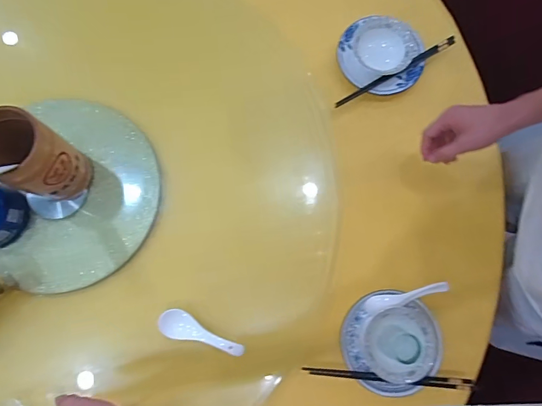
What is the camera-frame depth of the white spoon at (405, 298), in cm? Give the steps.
Edges: (364, 307), (447, 282)
Real size across the line of sight ≈ 14.1 cm
Size in the image = √((447 - 364)² + (307 - 282)²) = 87 px
Focal length ≈ 390 px
Depth = focal length · real size / size in the image = 390 · 14.1 / 87 = 63.2 cm
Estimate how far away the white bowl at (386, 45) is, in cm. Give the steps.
Edges: (353, 46), (418, 46)
Real size across the line of sight ≈ 12.1 cm
Size in the image = 418 - 353 = 65 px
Depth = focal length · real size / size in the image = 390 · 12.1 / 65 = 72.6 cm
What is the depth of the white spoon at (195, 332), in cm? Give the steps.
Edges: (157, 323), (244, 346)
Real size across the line of sight ≈ 13.5 cm
Size in the image = √((244 - 157)² + (346 - 323)²) = 90 px
Depth = focal length · real size / size in the image = 390 · 13.5 / 90 = 58.5 cm
